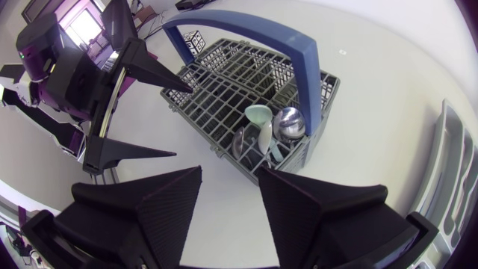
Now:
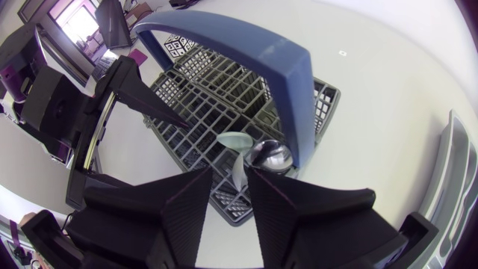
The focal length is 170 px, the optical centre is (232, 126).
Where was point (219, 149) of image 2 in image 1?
[245, 123]
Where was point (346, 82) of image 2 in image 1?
[346, 76]
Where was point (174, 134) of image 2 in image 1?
[201, 115]
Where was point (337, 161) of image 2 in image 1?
[341, 144]
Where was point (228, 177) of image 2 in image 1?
[254, 145]
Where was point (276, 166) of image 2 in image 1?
[292, 134]
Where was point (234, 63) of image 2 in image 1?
[251, 57]
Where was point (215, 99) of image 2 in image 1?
[237, 86]
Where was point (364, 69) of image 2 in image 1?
[362, 64]
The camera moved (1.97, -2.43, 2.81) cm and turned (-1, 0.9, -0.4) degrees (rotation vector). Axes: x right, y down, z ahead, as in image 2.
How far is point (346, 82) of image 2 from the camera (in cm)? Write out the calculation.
In image 1: (346, 76)
Lens distortion: too large to triangulate
Depth ≈ 26.0 cm
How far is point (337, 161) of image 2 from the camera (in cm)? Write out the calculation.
In image 1: (341, 144)
Lens distortion: too large to triangulate
Depth ≈ 20.9 cm
